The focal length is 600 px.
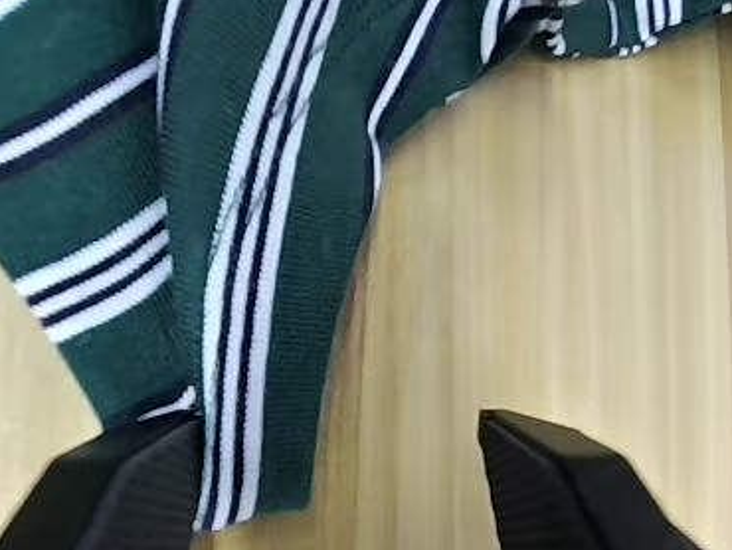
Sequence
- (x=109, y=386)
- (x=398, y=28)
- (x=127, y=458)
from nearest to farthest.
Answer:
(x=127, y=458) → (x=109, y=386) → (x=398, y=28)

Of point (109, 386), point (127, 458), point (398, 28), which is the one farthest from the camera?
point (398, 28)

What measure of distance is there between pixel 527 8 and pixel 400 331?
7.8 cm

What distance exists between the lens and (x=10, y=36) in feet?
0.321

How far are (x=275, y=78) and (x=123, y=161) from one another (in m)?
0.029

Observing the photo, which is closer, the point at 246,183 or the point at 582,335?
the point at 246,183

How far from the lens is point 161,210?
10.3 centimetres

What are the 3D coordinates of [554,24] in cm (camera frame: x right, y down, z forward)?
(4.4, -5.7, 15.3)

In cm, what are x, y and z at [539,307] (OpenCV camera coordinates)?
(4.1, 0.8, 14.5)

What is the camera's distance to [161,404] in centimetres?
9.8

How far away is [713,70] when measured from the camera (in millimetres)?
185

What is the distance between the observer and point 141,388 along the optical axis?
0.320ft

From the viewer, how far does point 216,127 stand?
0.330ft

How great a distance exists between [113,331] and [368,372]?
4.9cm

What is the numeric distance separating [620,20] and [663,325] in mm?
78

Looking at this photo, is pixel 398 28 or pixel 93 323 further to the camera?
pixel 398 28

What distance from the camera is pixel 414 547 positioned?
0.116 metres

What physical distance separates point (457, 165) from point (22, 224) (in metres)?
0.089

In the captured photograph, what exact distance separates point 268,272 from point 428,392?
0.145ft

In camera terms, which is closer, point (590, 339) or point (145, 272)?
point (145, 272)

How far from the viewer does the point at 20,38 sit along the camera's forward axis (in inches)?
3.87

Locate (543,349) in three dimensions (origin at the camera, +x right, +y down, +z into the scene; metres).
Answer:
(0.042, 0.018, 0.143)

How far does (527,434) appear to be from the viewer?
0.266ft
